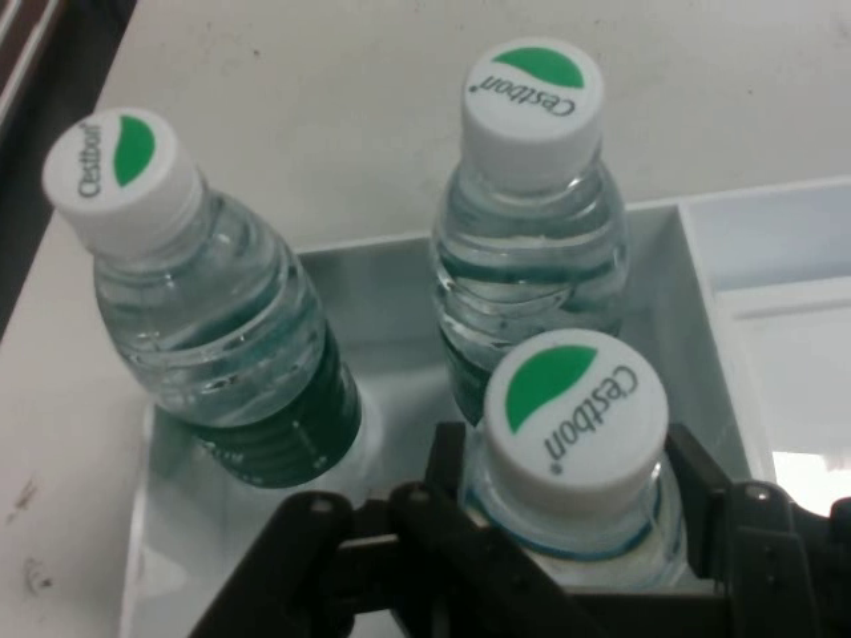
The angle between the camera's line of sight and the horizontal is 60 deg.
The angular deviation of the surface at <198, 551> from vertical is 0 deg.
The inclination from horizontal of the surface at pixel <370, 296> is 89 deg.
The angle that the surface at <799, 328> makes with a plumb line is 86 deg.
